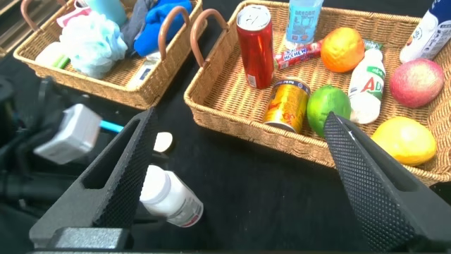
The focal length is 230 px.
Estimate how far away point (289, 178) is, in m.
0.37
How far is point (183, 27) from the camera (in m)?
0.50
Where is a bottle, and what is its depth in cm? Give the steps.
Location: (169, 201)
Edges: (163, 217), (180, 179)
Apparent size = sqrt((180 - 163)^2 + (217 - 179)^2) = 42 px
Physical size ≈ 4.8 cm
Distance from the camera = focal length * physical size / apparent size = 230 * 4.8 / 42 = 26.3 cm
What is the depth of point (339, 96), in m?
0.34
